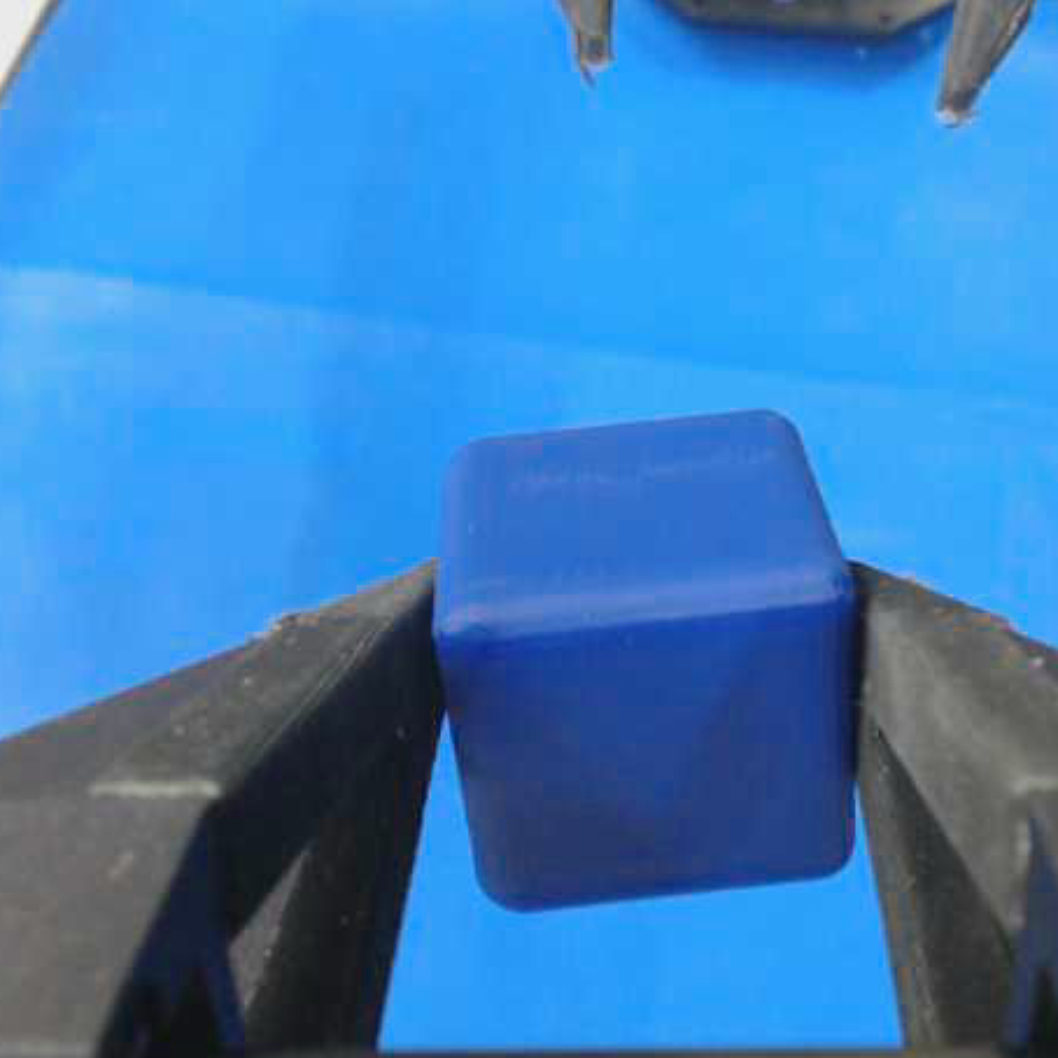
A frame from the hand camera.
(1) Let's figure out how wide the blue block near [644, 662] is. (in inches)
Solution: Around 1.4 inches, I'd say.
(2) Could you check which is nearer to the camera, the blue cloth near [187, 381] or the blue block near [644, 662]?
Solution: The blue block.
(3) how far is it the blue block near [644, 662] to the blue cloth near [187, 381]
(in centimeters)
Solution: About 41.8 centimeters.
